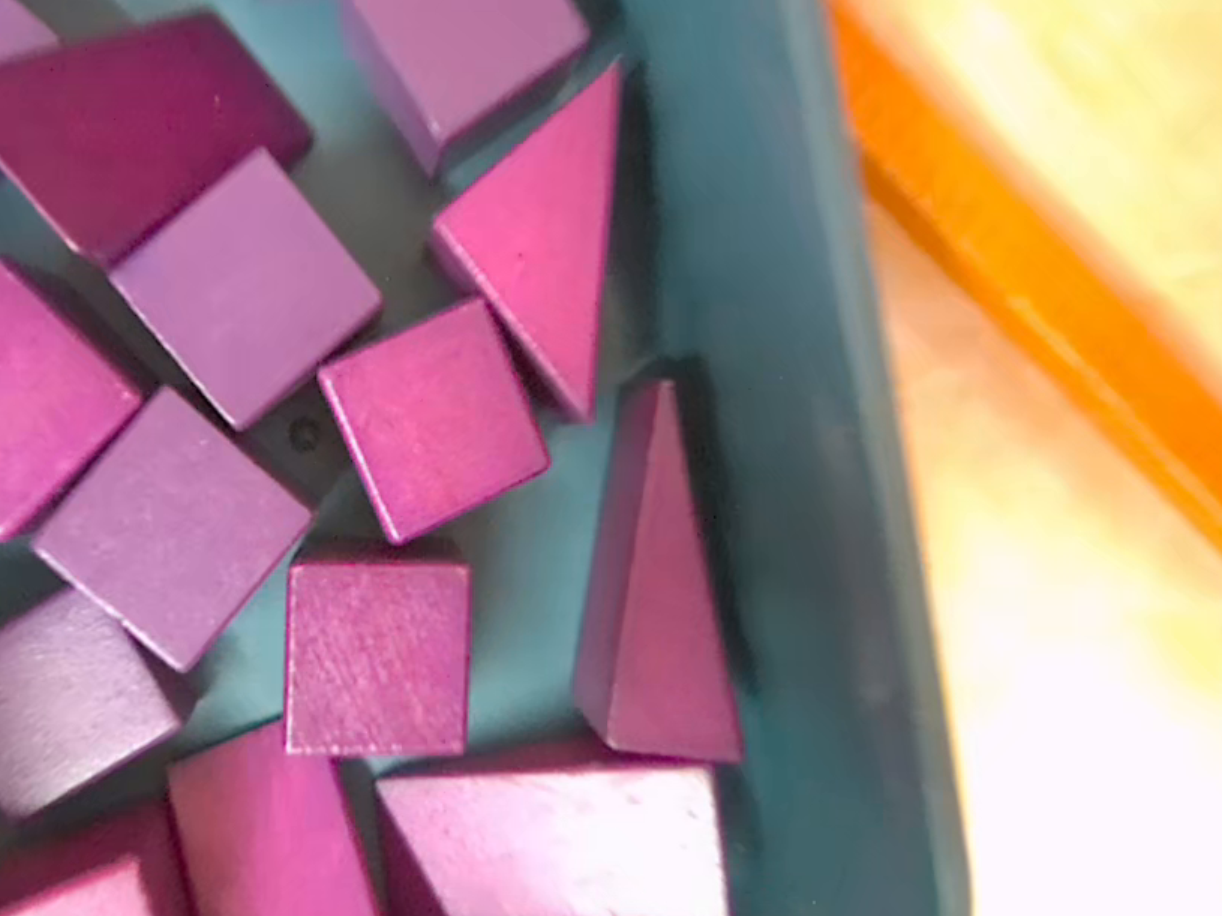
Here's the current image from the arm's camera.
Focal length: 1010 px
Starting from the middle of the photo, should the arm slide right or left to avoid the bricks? right
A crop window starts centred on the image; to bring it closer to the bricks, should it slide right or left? left
